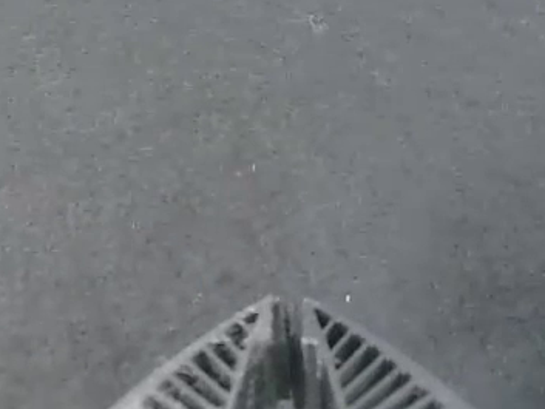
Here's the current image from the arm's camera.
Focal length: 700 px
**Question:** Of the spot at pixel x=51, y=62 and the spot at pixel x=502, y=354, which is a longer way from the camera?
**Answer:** the spot at pixel x=51, y=62

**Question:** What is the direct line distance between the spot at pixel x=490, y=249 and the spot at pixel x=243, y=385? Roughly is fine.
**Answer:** 9 centimeters

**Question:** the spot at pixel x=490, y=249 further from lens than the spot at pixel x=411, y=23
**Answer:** nope

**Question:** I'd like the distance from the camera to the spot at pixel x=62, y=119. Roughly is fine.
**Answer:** 23 centimeters

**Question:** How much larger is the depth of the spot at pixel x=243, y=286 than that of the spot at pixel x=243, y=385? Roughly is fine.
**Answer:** 8 centimeters

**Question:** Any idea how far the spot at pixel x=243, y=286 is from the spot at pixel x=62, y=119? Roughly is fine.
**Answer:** 8 centimeters

